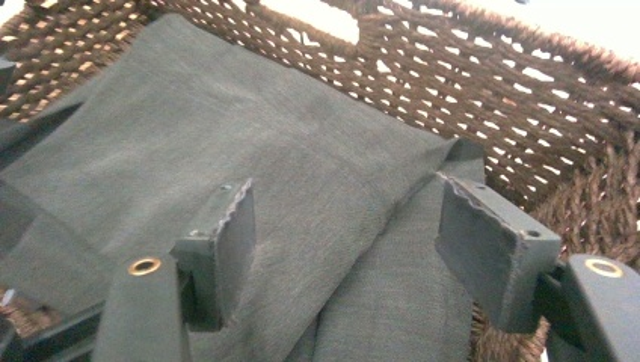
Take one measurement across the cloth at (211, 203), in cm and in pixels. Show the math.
True size ≈ 26.6 cm
Endpoints: (52, 134), (469, 316)
Size in the image = √((469 − 52)² + (316 − 134)²) = 455 px
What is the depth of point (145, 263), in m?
0.068
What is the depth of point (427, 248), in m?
0.181
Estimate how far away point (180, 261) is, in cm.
7.0
